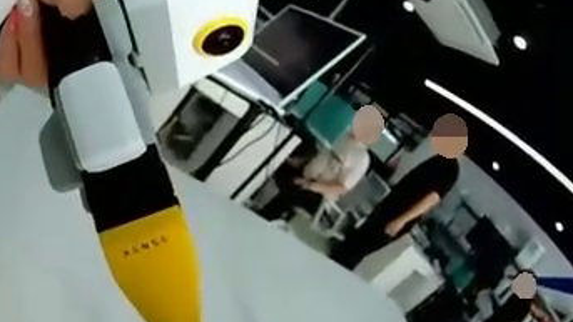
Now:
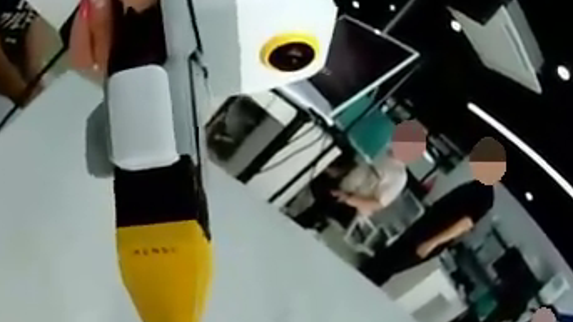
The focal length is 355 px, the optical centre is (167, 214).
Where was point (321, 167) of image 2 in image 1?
[282, 157]
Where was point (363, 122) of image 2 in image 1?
[320, 109]
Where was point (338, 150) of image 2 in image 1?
[298, 139]
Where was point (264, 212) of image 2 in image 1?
[228, 209]
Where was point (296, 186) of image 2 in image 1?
[258, 178]
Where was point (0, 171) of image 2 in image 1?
out of view
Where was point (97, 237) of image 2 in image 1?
[55, 245]
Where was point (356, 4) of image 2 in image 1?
out of view
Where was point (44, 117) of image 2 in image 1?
out of view
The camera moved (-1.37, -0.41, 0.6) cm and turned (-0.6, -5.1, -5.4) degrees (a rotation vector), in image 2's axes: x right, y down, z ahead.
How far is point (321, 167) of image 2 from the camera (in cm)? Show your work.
In image 1: (282, 157)
Lens distortion: too large to triangulate
Depth: about 215.9 cm
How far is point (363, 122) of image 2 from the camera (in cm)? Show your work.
In image 1: (320, 109)
Lens distortion: too large to triangulate
Depth: about 166.5 cm
